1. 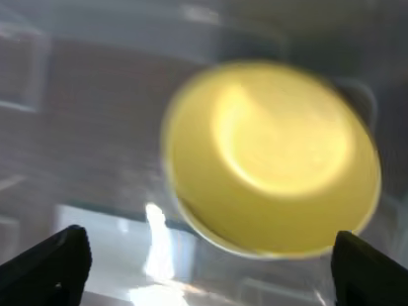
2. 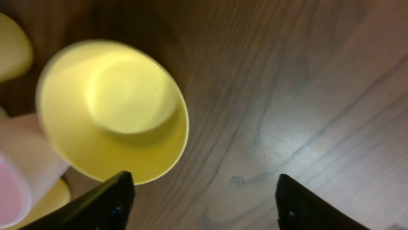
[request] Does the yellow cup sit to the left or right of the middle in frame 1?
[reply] right
